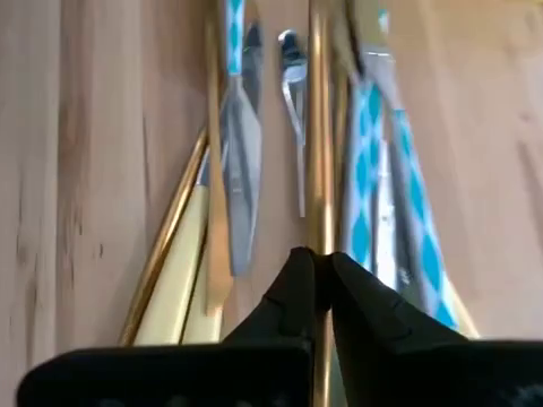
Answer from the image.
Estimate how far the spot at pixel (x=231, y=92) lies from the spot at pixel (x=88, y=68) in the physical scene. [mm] ~82 mm
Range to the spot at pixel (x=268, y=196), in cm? ~19.9 cm
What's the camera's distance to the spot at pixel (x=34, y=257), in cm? ~18.6 cm
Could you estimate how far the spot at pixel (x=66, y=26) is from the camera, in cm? ~21.3 cm
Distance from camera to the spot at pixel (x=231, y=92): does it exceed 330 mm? No
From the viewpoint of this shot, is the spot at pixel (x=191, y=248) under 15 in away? Yes
